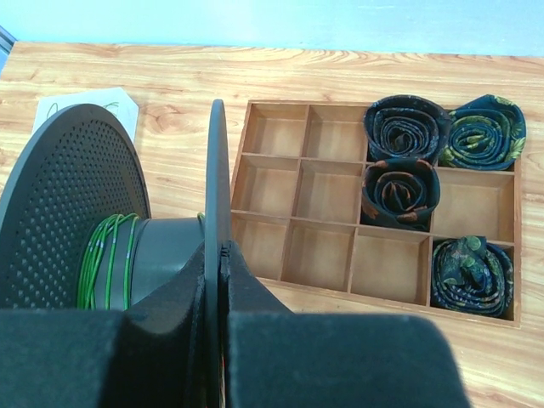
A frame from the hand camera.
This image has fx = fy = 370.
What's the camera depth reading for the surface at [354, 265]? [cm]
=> ~49.1 centimeters
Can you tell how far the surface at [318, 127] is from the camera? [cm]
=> ~55.9 centimeters
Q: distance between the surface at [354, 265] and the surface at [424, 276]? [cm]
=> ~8.3 centimeters
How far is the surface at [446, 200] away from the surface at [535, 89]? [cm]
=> ~19.8 centimeters
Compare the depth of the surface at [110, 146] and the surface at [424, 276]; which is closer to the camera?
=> the surface at [110, 146]
